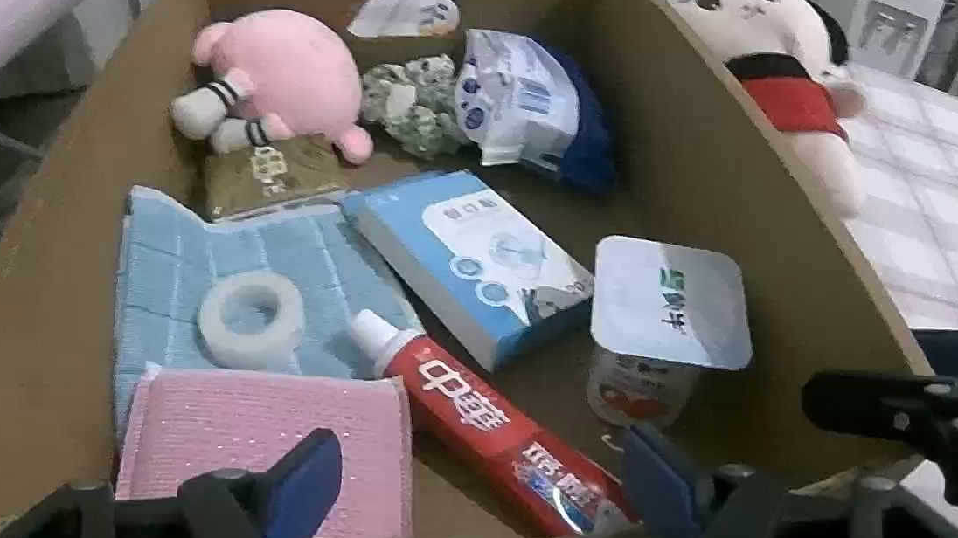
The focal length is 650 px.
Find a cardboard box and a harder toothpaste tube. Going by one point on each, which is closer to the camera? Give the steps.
Cardboard box: pixel (17, 420), depth ≈ 15.8 cm
Harder toothpaste tube: pixel (551, 483), depth ≈ 21.7 cm
Depths: 15.8 < 21.7
Answer: cardboard box
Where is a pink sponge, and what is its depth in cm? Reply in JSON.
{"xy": [192, 424], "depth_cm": 21.3}
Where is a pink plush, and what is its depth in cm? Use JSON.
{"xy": [289, 77], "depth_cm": 33.9}
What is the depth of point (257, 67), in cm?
33.1
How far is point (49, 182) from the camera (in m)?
0.194
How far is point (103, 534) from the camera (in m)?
0.071
